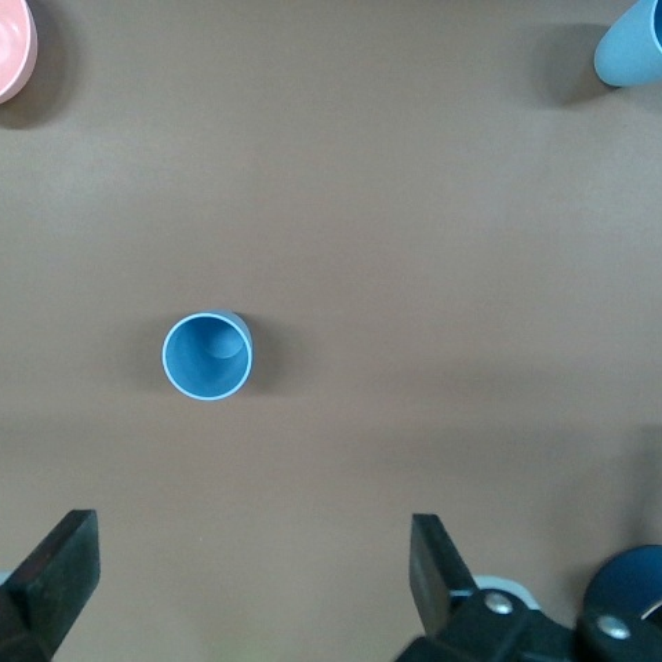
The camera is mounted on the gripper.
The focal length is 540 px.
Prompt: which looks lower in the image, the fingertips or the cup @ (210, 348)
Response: The fingertips.

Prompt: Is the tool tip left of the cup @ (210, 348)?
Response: no

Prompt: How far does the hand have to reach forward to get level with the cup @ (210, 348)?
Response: 40.9 centimetres.

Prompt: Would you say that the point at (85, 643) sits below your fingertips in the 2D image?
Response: Yes.

